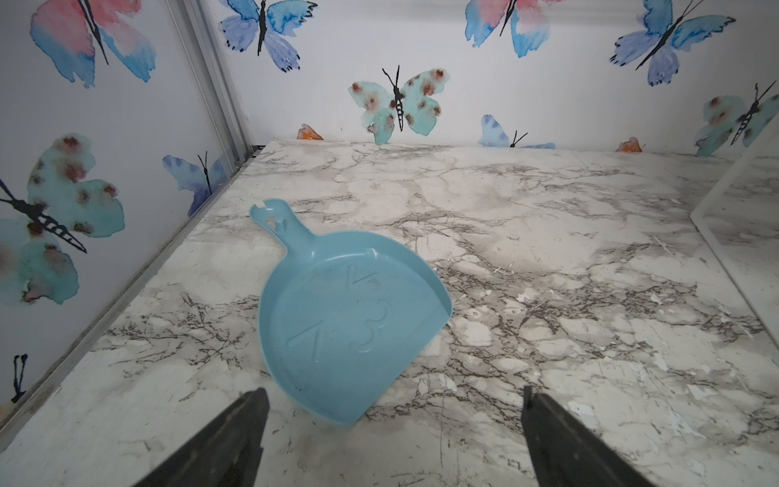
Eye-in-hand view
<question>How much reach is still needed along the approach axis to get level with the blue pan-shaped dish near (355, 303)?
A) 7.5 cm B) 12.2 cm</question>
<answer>B) 12.2 cm</answer>
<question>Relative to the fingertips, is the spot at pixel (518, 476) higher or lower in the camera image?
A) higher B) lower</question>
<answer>B) lower</answer>
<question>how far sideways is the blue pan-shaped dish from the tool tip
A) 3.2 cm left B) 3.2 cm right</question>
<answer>A) 3.2 cm left</answer>
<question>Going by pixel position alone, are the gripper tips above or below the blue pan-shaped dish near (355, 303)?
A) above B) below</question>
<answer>B) below</answer>
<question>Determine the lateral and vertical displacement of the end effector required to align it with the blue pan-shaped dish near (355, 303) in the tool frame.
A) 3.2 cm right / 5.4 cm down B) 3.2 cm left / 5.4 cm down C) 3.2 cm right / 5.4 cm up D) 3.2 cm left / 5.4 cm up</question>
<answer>B) 3.2 cm left / 5.4 cm down</answer>
